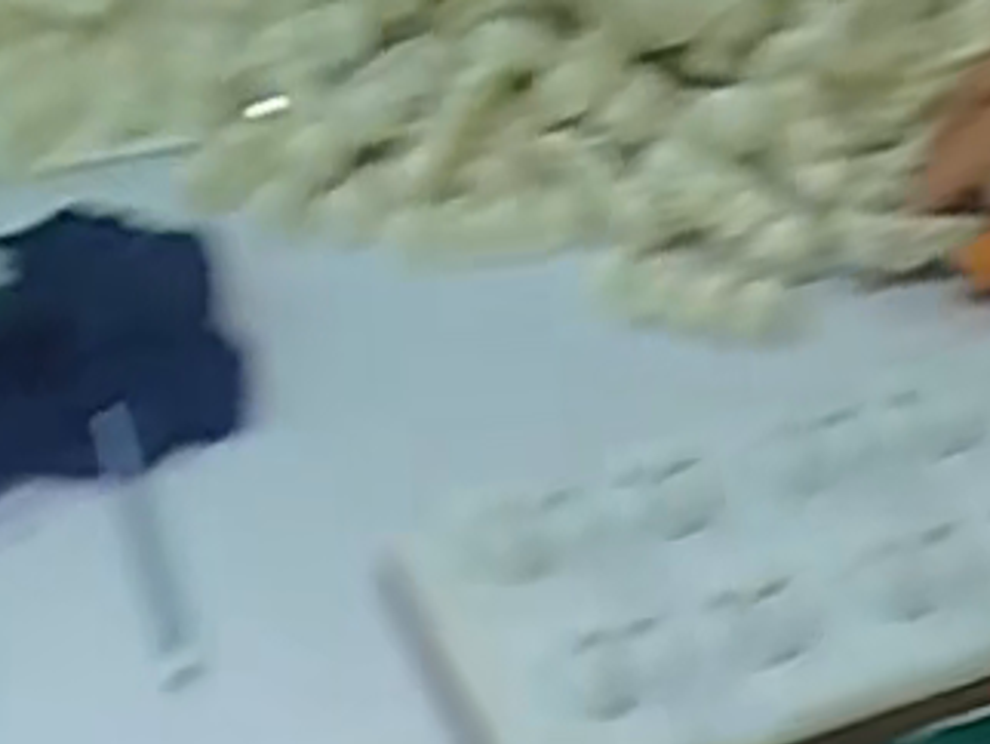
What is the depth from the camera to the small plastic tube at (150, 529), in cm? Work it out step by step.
Edges: (107, 408), (186, 684)
Actual size across the line of sight ≈ 7.2 cm
Apparent size = √((186 − 107)² + (684 − 408)²) = 287 px
Focal length ≈ 1770 px
Distance from the camera = focal length × actual size ÷ apparent size = 1770 × 7.2 ÷ 287 = 44.4 cm
